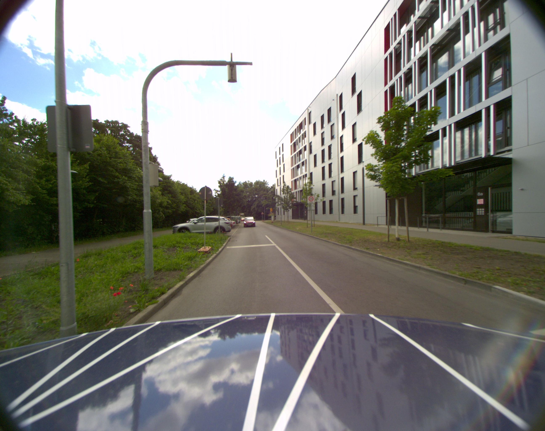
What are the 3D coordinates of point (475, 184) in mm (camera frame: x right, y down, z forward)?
(12209, -1992, 11563)

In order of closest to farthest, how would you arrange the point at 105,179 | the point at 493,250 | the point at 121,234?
the point at 493,250 → the point at 105,179 → the point at 121,234

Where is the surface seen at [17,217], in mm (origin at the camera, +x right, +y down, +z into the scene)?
(-11748, 17, 8775)

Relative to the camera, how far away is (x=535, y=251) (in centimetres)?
598

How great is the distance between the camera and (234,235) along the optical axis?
58.5 feet

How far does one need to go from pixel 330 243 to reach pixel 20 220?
14.9 meters

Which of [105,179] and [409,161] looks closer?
[409,161]

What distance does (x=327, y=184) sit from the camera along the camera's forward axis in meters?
30.3

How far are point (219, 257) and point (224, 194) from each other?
1058 inches

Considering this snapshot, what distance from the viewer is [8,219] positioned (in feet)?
29.5

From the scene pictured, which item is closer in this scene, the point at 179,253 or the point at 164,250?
the point at 179,253

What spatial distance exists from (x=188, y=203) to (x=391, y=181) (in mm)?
32026

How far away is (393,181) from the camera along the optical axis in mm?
7643

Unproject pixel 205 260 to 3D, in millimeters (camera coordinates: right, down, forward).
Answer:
(-2635, 1644, 7368)

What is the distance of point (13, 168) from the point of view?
25.1 feet

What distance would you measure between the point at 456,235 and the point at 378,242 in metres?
4.43

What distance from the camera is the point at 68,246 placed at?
10.5 meters

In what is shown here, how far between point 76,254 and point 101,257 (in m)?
2.16

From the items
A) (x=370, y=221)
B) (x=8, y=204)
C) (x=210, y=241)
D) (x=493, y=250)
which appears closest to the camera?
(x=493, y=250)

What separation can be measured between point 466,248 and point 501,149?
682 centimetres

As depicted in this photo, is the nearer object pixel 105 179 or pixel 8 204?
pixel 8 204

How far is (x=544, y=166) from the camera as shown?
24.7 feet

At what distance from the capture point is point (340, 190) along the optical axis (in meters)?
26.8
